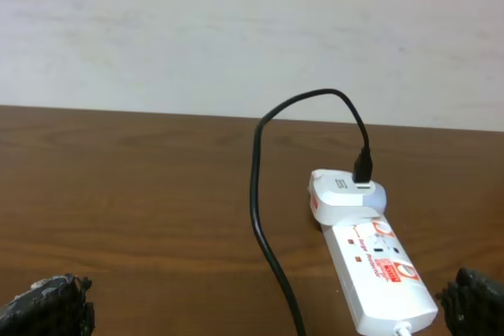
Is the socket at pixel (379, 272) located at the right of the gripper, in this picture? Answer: yes
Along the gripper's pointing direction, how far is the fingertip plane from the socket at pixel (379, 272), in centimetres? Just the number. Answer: 16.5
